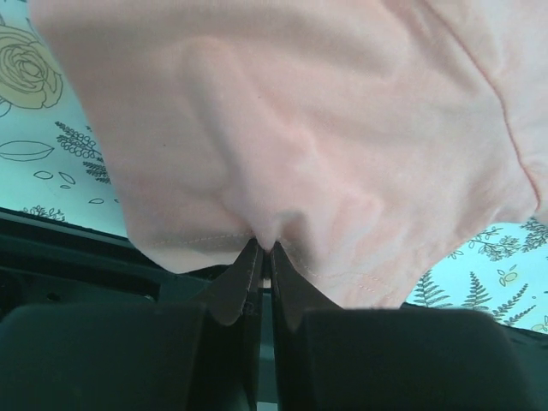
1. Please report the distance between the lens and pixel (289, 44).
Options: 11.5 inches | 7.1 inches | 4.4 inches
4.4 inches
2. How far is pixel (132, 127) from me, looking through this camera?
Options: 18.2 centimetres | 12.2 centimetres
12.2 centimetres
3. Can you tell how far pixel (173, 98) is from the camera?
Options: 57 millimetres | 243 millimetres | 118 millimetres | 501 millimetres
118 millimetres
